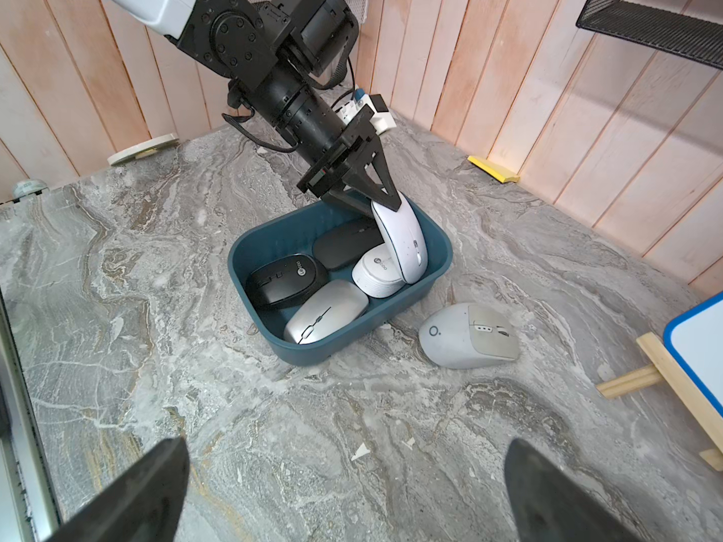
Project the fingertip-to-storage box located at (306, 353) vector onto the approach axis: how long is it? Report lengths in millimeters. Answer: Projected onto the approach axis, the distance from the fingertips to the storage box located at (306, 353) comes to 194 mm.
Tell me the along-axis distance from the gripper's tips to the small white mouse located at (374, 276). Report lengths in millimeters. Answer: Counting only the direction the gripper points, the small white mouse located at (374, 276) is ahead of the jaw tips by 302 mm.
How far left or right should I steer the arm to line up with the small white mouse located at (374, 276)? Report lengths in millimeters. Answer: In the left-right direction, the small white mouse located at (374, 276) is displaced from the claw by 30 mm to the right.
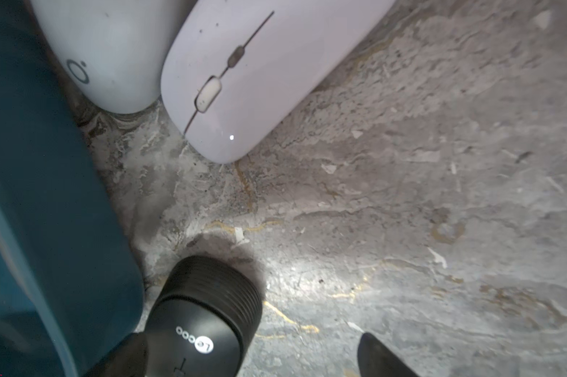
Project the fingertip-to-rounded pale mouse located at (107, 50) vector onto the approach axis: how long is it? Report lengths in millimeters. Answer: Projected onto the approach axis, the distance from the fingertips to the rounded pale mouse located at (107, 50) comes to 59 mm.
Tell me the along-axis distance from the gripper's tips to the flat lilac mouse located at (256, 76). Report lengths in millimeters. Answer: Counting only the direction the gripper points, the flat lilac mouse located at (256, 76) is ahead of the jaw tips by 49 mm.
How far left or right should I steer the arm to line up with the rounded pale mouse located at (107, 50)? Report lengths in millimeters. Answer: In the left-right direction, the rounded pale mouse located at (107, 50) is displaced from the claw by 64 mm to the left.
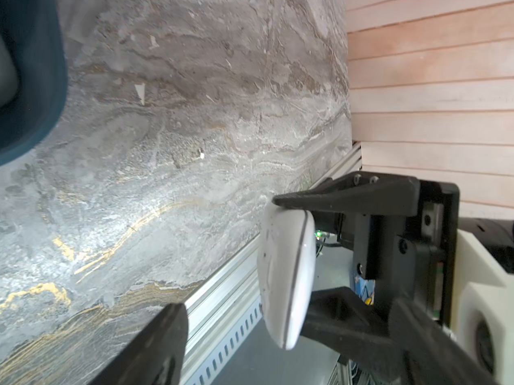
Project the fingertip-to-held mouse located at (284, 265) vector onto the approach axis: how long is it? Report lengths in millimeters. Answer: Projected onto the approach axis, the distance from the fingertips to the held mouse located at (284, 265) comes to 32 mm.
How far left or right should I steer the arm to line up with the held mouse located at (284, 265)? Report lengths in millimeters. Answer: In the left-right direction, the held mouse located at (284, 265) is displaced from the claw by 2 mm to the left.
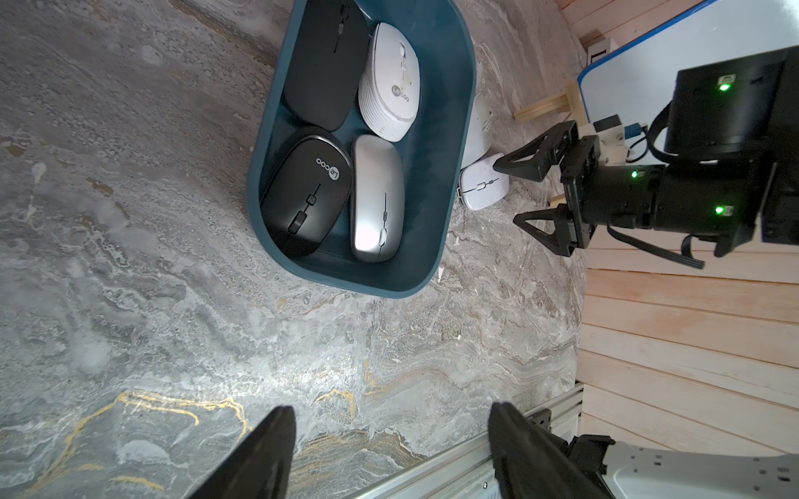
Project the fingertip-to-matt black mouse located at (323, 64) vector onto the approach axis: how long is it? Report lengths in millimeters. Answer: Projected onto the approach axis, the distance from the fingertips to the matt black mouse located at (323, 64) comes to 190 mm.
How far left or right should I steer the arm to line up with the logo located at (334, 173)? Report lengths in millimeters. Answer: In the left-right direction, the logo located at (334, 173) is displaced from the claw by 44 mm to the left.
